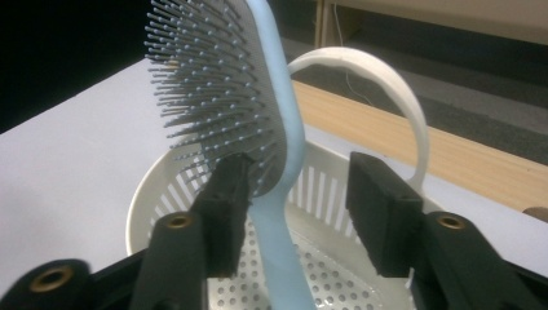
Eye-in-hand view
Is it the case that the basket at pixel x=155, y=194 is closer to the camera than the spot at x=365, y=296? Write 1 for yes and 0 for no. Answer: 1
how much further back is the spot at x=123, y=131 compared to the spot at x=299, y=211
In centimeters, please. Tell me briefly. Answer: 12 centimetres behind.
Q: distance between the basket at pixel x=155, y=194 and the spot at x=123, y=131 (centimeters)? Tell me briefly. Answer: Around 22 centimetres, point to point.
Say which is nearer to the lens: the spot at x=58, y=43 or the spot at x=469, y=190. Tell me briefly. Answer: I'd say the spot at x=469, y=190.
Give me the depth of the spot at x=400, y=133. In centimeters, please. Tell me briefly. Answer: Looks like 33 centimetres.
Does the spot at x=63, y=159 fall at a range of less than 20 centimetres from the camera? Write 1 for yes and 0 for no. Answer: 0
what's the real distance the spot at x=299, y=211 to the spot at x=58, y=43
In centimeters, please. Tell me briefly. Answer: Around 71 centimetres, point to point.
